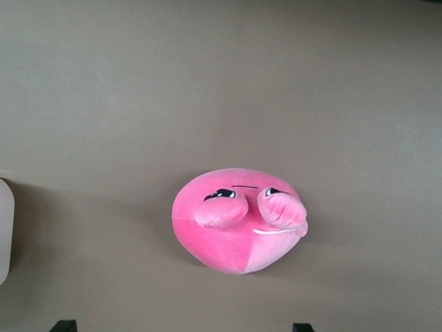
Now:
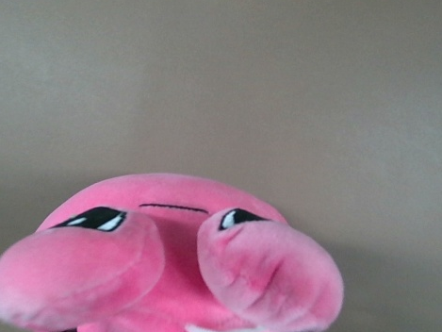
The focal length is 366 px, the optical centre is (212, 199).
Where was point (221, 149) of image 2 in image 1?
[259, 150]
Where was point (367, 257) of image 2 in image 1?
[339, 204]
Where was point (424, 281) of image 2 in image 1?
[371, 216]
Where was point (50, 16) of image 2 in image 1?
[169, 87]
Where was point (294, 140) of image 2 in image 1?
[296, 143]
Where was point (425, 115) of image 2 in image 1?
[366, 127]
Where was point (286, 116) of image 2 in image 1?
[292, 131]
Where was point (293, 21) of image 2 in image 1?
[293, 83]
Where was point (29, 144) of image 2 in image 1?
[160, 152]
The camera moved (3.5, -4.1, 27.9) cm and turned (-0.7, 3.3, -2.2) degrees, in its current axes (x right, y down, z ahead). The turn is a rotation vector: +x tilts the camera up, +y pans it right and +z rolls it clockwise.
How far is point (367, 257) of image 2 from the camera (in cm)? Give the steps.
In image 1: (339, 204)
Lens distortion: small
Without the rotation = (339, 204) rotated by (0.7, -3.3, 2.2) degrees = (316, 204)
Disparity in y = 204 - 257 = -53 px
Pixels from centre = 204 - 199 = 5 px
Depth = (focal length × move down - pixels from centre × move ahead) / disparity = (366 × (-4.1) - 5 × 27.9) / (-53) = (-1500.6 - 139.5) / (-53) = -1640.1 / (-53) = 30.9 cm
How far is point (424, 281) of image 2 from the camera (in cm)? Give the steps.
In image 1: (371, 216)
Lens distortion: small
Without the rotation = (371, 216) rotated by (0.7, -3.3, 2.2) degrees = (346, 217)
Disparity in x = 346 - 424 = -78 px
Pixels from centre = 346 - 212 = 134 px
Depth = (focal length × move right - pixels from centre × move ahead) / disparity = (366 × 3.5 - 134 × 27.9) / (-78) = (1281 - 3738.6) / (-78) = -2457.6 / (-78) = 31.5 cm
